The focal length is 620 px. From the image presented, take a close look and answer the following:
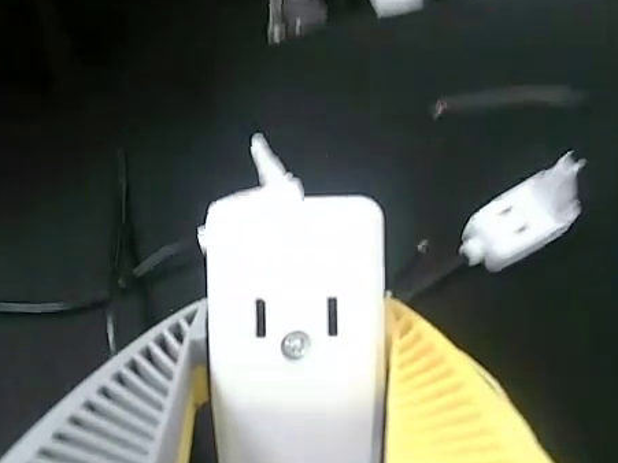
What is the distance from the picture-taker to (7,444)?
284 mm

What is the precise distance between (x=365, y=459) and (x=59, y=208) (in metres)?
0.27

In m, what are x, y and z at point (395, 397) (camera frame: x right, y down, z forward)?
(0.014, 0.028, 0.105)

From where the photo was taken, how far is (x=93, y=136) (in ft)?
1.19

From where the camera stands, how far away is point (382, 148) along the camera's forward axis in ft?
1.21

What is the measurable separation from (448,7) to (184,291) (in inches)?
10.28

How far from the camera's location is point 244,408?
0.390ft

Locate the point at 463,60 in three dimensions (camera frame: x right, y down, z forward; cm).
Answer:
(9.8, -10.8, 40.2)

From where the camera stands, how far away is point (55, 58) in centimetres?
39.0

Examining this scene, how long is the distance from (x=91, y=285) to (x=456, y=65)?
0.26 metres

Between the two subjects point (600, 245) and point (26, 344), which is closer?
point (26, 344)

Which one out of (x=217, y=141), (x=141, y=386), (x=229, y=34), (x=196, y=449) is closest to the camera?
(x=141, y=386)

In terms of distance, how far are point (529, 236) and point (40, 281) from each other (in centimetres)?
25.4

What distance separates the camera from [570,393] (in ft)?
1.01

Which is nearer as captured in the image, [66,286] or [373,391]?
[373,391]

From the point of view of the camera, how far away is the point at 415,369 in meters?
0.11

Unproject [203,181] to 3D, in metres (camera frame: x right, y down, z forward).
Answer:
(-0.060, -0.029, 0.353)

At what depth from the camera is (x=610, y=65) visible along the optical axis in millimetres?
404

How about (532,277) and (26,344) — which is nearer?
(26,344)

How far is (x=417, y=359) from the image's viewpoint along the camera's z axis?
0.374ft

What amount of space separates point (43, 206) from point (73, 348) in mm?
86

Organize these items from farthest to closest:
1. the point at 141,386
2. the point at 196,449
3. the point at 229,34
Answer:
1. the point at 229,34
2. the point at 196,449
3. the point at 141,386

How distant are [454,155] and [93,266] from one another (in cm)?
21.3
